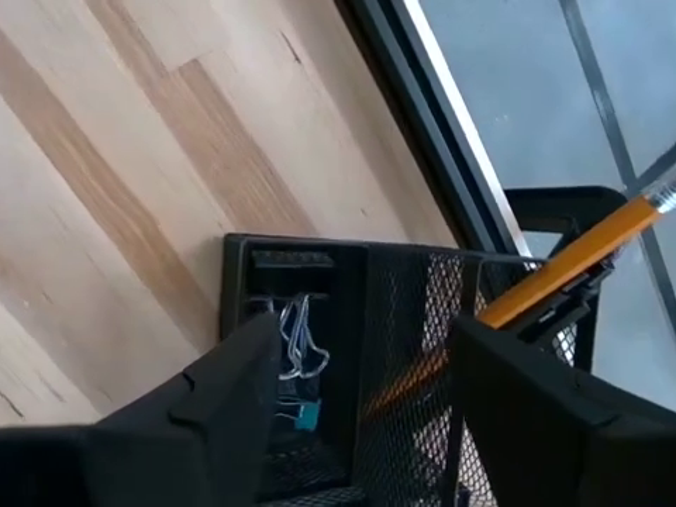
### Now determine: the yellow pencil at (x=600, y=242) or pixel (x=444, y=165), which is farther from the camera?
pixel (x=444, y=165)

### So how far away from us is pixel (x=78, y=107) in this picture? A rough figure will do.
about 17 centimetres

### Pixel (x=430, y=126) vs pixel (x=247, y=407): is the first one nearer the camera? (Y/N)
N

